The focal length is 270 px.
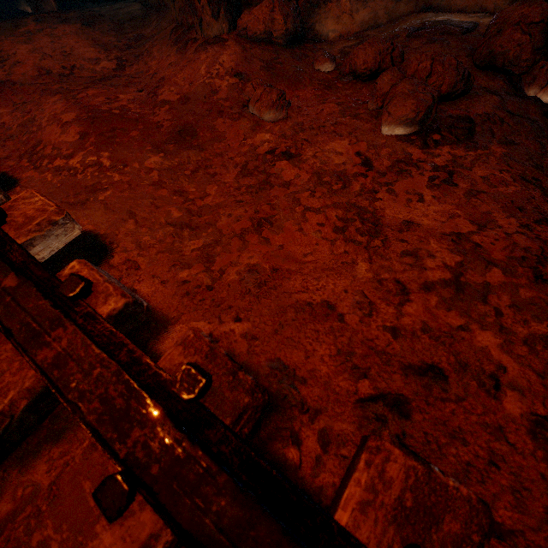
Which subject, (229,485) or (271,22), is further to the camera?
(271,22)

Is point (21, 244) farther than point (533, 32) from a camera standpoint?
No

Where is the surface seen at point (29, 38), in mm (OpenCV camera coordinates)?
(-2060, -1988, 2309)

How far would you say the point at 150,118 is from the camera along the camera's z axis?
5.03 ft

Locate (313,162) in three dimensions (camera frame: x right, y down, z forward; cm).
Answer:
(17, -49, 120)

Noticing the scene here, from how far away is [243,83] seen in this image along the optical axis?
1.54m

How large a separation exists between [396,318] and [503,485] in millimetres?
363

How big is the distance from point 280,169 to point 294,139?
0.19 metres

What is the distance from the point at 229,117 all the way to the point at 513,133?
51.5 inches

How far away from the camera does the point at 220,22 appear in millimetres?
1705

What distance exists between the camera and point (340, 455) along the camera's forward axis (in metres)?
0.57

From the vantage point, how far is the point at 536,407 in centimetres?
55

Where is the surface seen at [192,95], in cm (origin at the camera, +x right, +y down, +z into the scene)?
(-47, -103, 158)

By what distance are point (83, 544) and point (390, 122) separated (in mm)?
1482

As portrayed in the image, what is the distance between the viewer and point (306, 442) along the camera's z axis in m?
0.60

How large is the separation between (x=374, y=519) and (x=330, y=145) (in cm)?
126

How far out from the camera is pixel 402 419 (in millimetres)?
563

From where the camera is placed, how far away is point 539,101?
1.26 metres

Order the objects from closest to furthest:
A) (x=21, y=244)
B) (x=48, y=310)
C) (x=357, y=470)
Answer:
1. (x=357, y=470)
2. (x=48, y=310)
3. (x=21, y=244)

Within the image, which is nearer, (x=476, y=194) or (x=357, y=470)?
(x=357, y=470)

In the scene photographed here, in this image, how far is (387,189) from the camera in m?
1.06

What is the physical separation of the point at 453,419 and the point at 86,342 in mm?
738

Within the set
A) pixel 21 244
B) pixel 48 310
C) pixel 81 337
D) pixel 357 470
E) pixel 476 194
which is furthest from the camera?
pixel 476 194
